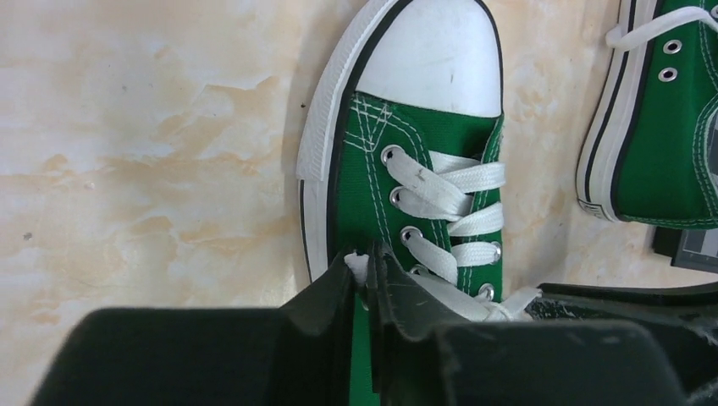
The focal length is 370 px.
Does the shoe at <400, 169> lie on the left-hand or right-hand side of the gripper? right
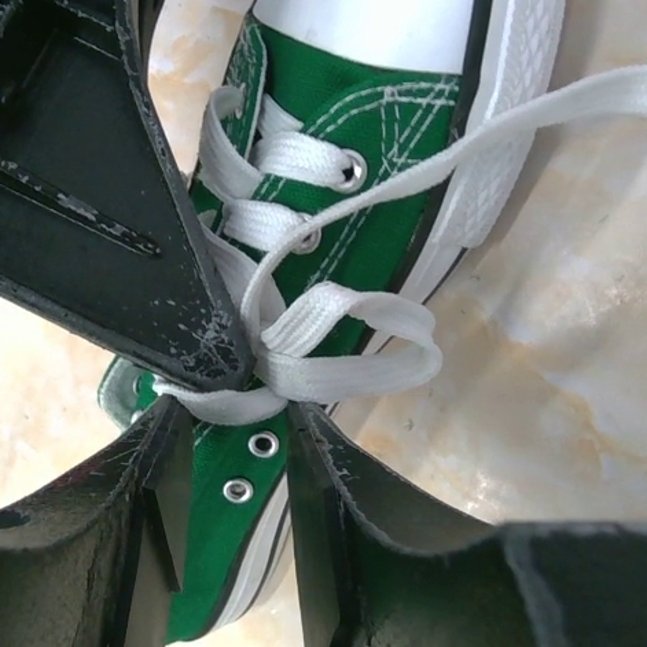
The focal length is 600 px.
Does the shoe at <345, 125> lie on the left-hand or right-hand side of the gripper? right
